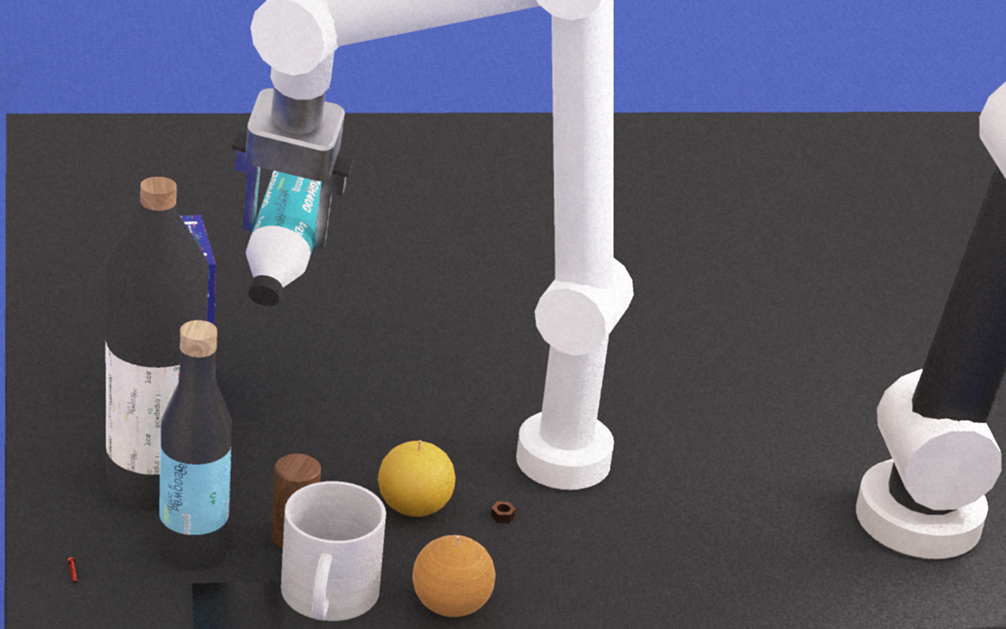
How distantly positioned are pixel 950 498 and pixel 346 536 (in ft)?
1.808

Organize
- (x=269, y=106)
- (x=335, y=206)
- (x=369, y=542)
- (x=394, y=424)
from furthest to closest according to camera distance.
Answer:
(x=335, y=206) > (x=394, y=424) > (x=269, y=106) > (x=369, y=542)

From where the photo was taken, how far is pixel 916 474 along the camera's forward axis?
1.980 meters

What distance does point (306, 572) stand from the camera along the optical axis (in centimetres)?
185.4

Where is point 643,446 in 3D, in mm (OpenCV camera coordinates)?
(137, 128, 2138)

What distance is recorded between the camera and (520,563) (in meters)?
1.966

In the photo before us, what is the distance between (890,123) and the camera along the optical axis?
2789mm

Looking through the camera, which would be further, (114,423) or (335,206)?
(335,206)

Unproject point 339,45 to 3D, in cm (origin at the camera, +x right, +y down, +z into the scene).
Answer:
(-13.9, -22.9, 186.3)

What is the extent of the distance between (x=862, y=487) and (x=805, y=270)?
0.449 meters

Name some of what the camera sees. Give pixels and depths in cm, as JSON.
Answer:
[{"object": "mug", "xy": [328, 564], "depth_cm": 182.5}]

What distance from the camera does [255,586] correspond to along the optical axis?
1900mm

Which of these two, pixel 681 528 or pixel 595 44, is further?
pixel 681 528

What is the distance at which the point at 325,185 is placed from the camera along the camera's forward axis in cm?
202.1

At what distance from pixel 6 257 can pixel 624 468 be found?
2.325ft

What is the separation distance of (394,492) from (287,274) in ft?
0.783

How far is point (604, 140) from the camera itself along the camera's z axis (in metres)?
1.902

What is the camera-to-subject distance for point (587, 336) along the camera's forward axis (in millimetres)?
1974
